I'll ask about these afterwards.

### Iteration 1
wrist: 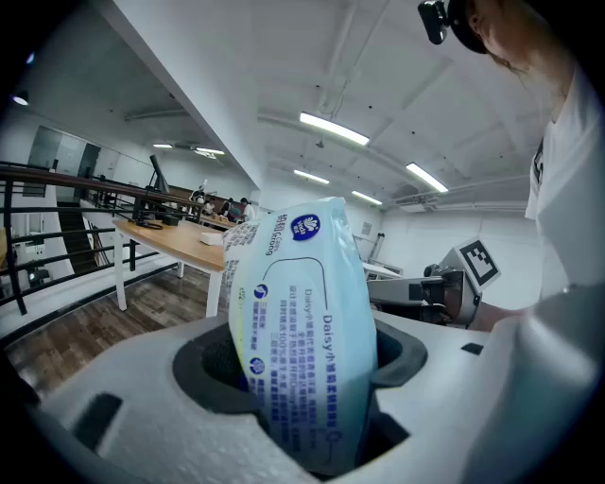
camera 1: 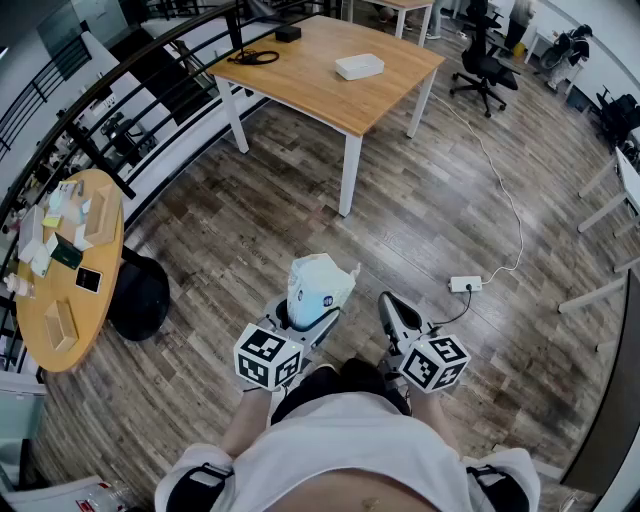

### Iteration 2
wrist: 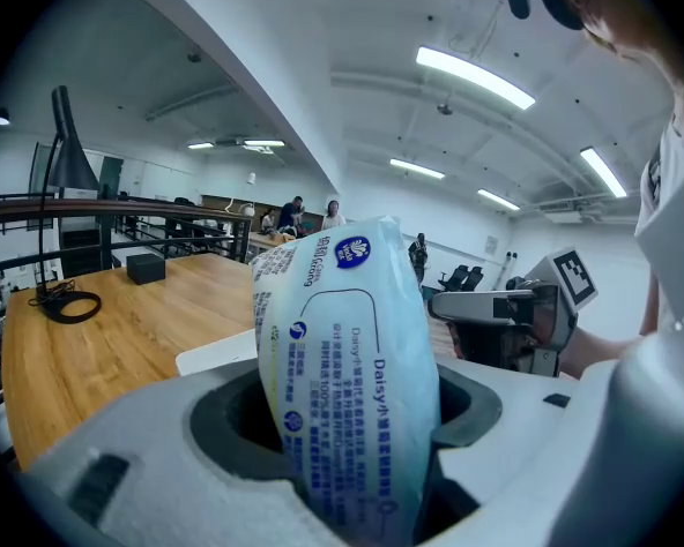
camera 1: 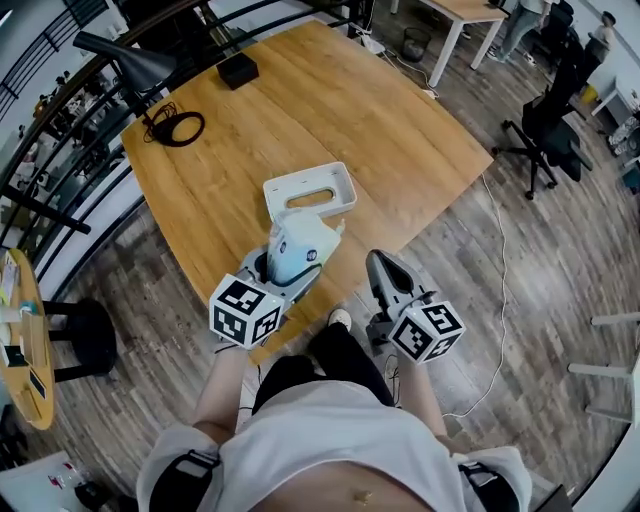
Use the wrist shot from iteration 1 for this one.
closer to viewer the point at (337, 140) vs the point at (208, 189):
The point at (337, 140).
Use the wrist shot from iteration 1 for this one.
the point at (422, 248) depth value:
13 feet.
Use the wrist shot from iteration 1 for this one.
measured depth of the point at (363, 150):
10 feet.
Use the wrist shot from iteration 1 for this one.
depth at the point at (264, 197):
19 feet.
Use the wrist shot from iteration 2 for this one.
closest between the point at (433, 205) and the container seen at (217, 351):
The container seen at (217, 351).
